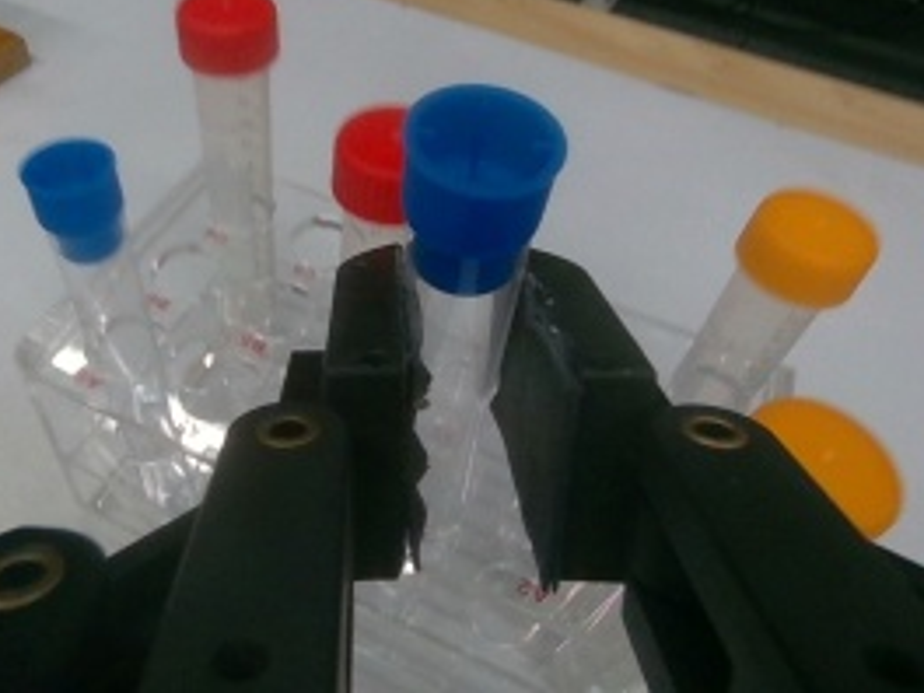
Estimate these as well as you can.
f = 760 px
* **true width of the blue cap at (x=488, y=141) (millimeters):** 12
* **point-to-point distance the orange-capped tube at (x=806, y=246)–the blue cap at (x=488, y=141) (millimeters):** 93
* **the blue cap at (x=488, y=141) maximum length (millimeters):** 20
